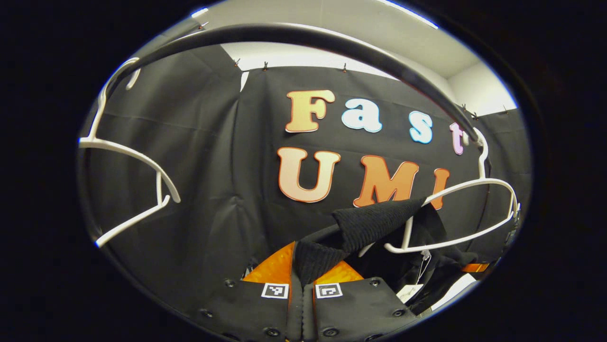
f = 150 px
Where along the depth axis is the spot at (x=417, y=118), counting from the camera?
around 27.8 in
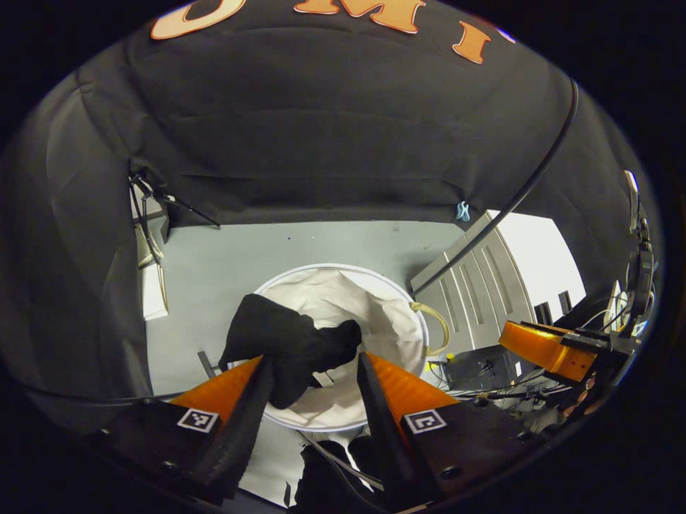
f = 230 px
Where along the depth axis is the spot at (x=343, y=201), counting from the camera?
around 40.0 in
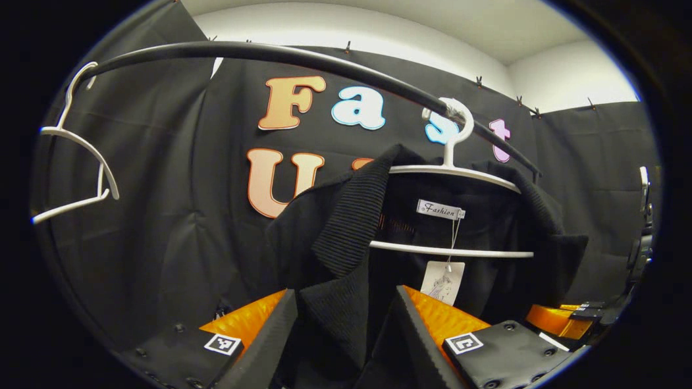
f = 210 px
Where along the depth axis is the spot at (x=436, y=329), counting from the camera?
around 3.0 in
